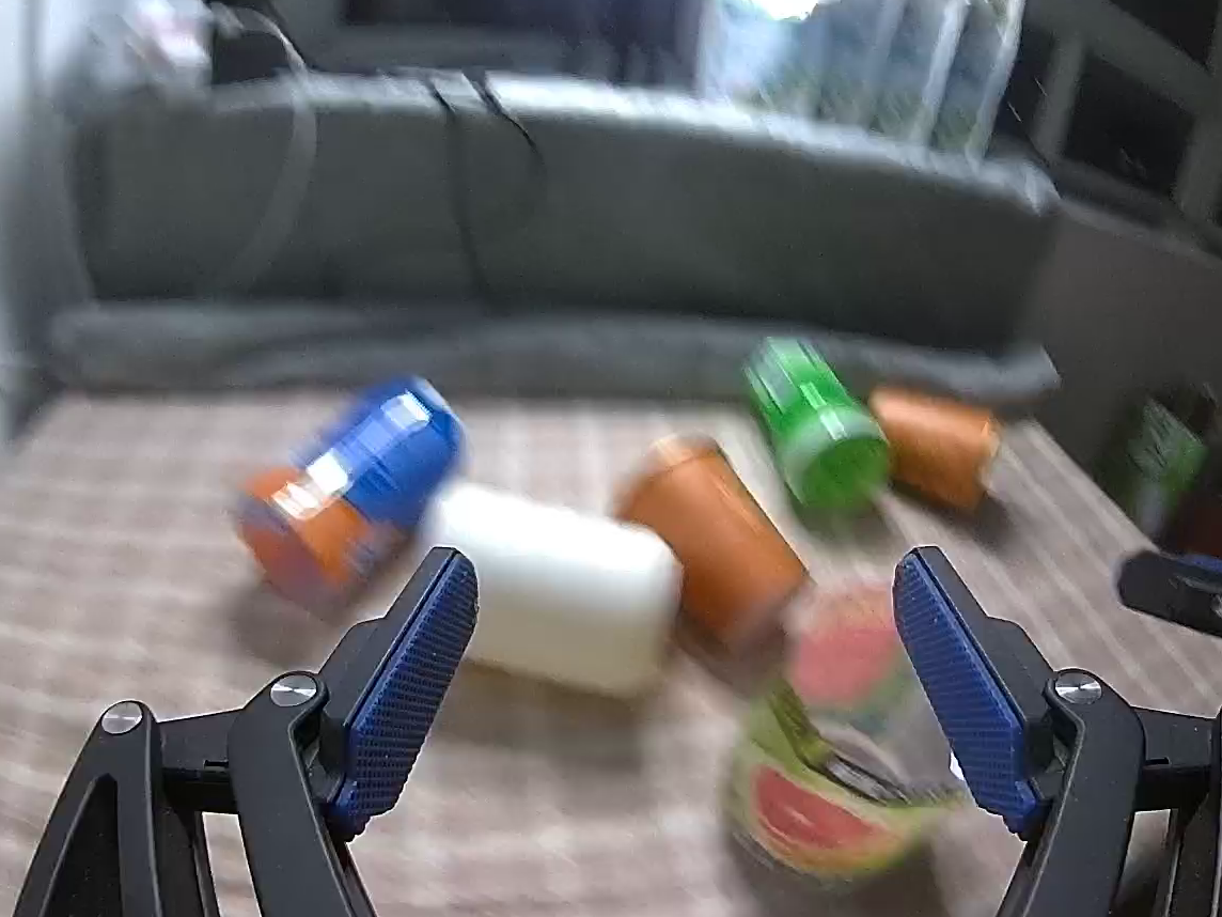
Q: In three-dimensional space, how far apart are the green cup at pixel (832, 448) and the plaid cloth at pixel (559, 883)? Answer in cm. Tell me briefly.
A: Approximately 26.7 centimetres.
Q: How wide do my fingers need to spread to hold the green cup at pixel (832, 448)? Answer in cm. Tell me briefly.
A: The green cup at pixel (832, 448): about 5.8 centimetres.
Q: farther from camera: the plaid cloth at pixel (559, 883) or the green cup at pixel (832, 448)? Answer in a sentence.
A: I think the green cup.
